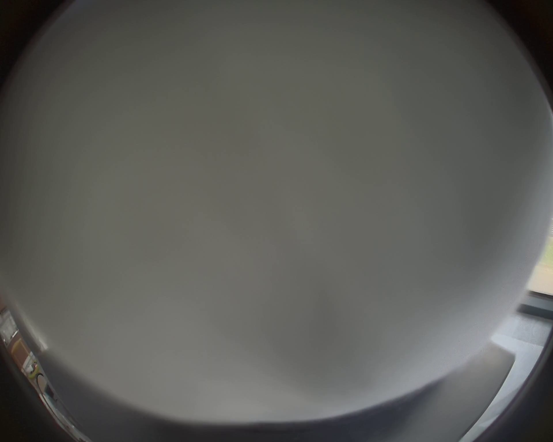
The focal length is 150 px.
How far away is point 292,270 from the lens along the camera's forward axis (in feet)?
0.777

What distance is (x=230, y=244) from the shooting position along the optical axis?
9.01 inches

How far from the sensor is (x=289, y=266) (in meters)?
0.237

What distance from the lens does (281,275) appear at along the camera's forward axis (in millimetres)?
237

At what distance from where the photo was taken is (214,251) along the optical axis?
228 millimetres
